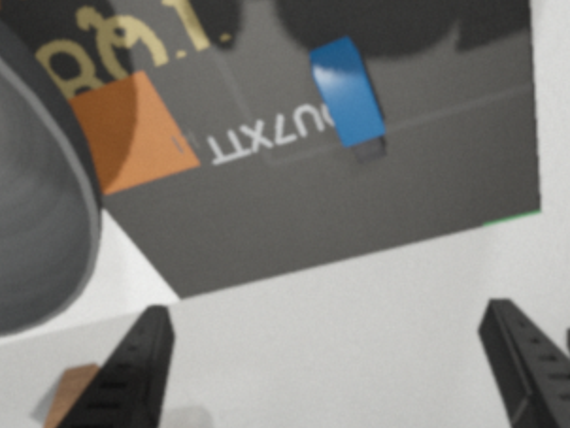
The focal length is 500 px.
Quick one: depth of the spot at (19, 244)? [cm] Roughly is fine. Approx. 23 centimeters
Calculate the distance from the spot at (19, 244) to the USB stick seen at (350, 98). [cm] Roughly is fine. Approx. 16 centimeters
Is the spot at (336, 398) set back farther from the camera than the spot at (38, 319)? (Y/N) Y
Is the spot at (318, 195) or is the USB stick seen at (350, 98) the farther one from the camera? The spot at (318, 195)
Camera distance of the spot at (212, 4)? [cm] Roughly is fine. Approx. 18 centimeters
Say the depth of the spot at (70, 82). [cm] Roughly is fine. Approx. 20 centimeters
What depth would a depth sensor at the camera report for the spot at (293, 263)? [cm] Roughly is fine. Approx. 26 centimeters
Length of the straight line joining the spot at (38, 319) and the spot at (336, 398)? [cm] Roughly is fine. Approx. 174 centimeters
